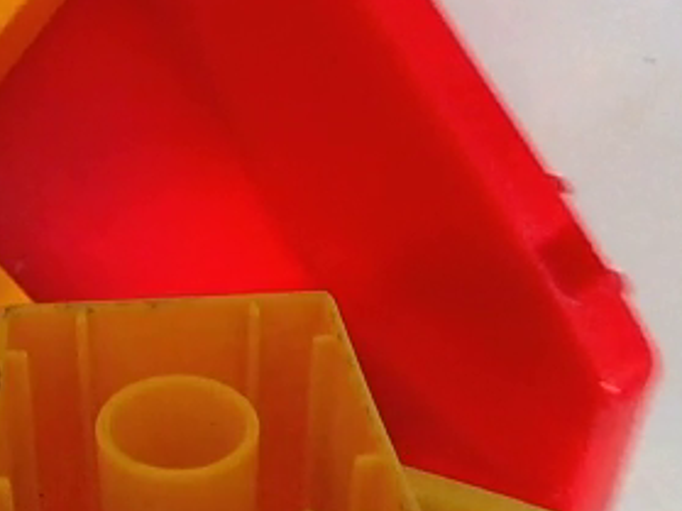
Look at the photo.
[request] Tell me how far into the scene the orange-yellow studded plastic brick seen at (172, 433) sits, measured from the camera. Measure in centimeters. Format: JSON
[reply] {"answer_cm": 8.6}
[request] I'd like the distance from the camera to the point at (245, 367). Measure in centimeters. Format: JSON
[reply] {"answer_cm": 9.2}
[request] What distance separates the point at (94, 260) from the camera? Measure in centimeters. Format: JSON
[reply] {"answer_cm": 17.7}
